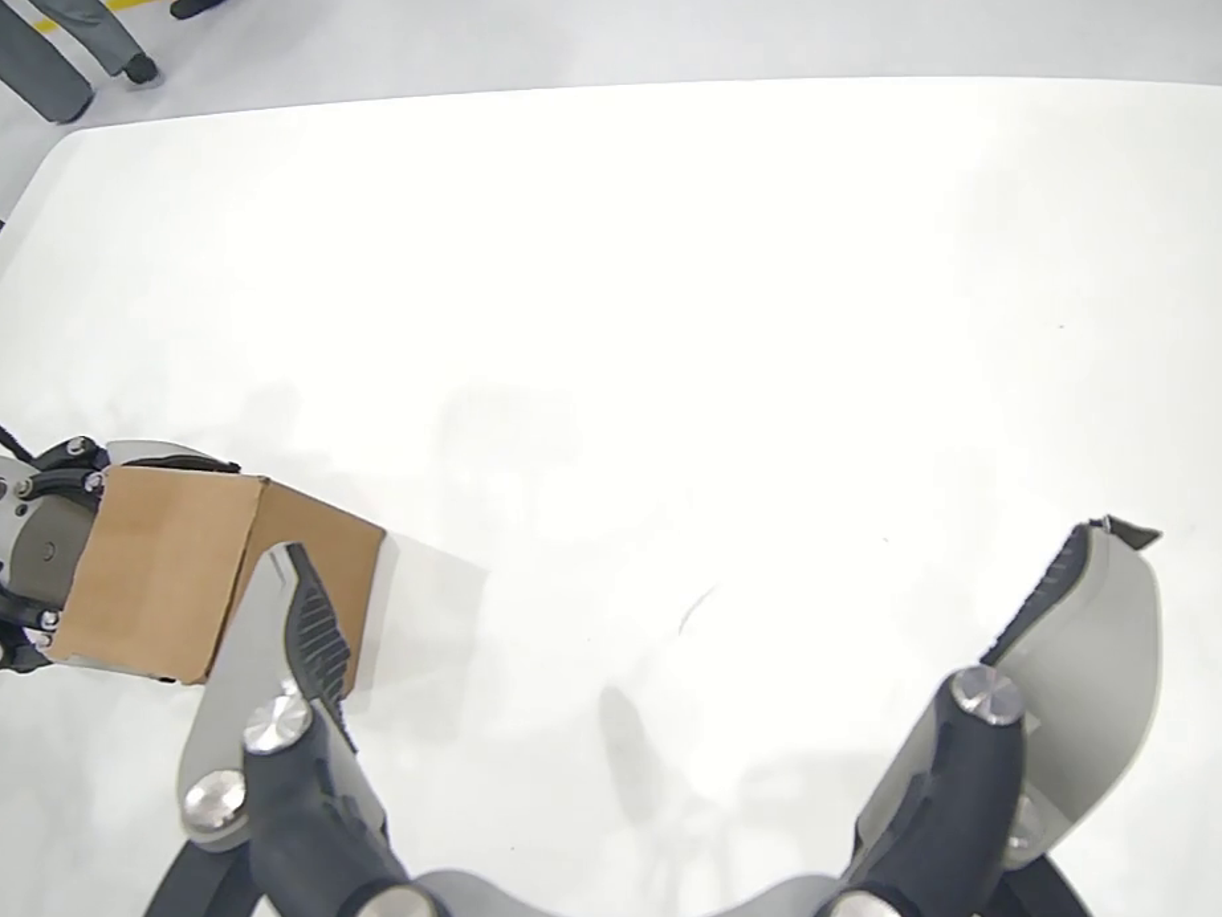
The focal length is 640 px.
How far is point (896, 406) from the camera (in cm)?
27.4
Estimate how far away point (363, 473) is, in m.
0.33
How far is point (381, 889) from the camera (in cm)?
6.1
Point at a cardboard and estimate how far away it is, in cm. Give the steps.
Pixel: (175, 546)
Endpoints: (201, 680), (238, 476)
Size in pixels = sqrt((238 - 201)^2 + (680 - 476)^2) = 207 px
True size: about 7.6 cm
Distance = focal length * true size / size in pixels = 640 * 7.6 / 207 = 23.5 cm
